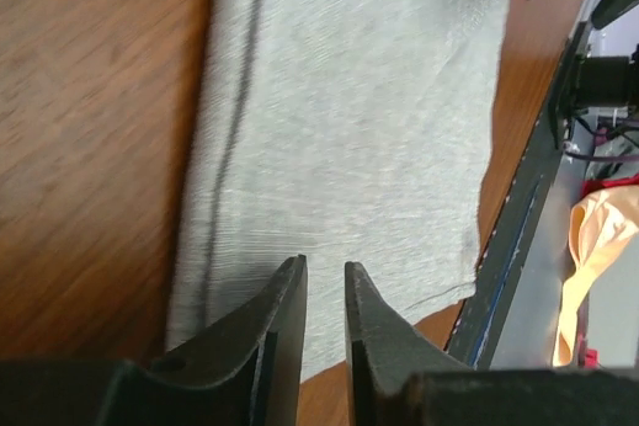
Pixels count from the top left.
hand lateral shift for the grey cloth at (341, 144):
5 mm right
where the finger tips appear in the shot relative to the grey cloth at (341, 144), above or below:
below
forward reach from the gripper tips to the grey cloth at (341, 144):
64 mm
